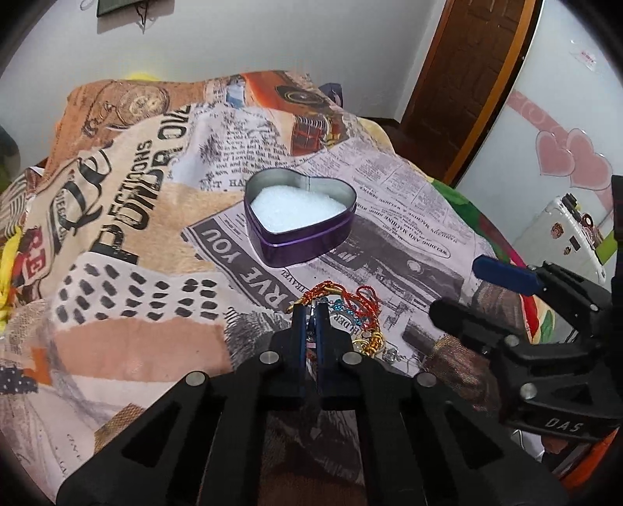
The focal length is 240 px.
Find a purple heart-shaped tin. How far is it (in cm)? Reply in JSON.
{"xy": [301, 245], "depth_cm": 18.1}
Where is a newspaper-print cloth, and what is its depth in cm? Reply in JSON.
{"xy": [141, 281], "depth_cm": 13.1}
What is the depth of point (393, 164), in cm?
32.6
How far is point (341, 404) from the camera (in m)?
0.067
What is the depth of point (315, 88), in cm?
61.8
